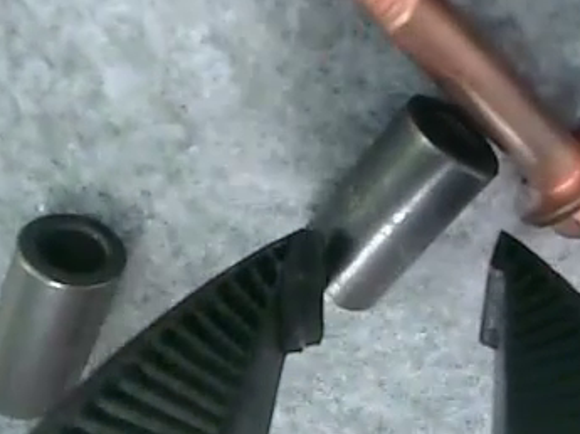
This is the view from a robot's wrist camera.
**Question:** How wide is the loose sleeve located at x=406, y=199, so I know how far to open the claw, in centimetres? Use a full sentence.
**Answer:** A gripper closing on the loose sleeve located at x=406, y=199 needs an opening of about 1.6 centimetres.

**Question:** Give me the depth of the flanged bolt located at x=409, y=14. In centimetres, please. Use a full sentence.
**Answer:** Measured from the camera, the flanged bolt located at x=409, y=14 is 10.9 centimetres away.

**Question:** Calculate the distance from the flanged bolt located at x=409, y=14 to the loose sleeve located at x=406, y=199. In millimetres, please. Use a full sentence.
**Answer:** In the real scene, the flanged bolt located at x=409, y=14 and the loose sleeve located at x=406, y=199 are separated by 27 millimetres, point to point.

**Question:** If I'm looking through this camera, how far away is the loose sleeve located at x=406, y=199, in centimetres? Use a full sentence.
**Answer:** The loose sleeve located at x=406, y=199 is at a depth of 11.0 centimetres.

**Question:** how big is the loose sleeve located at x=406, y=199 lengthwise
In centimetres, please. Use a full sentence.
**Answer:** The longest side of the loose sleeve located at x=406, y=199 is approximately 3.2 centimetres.

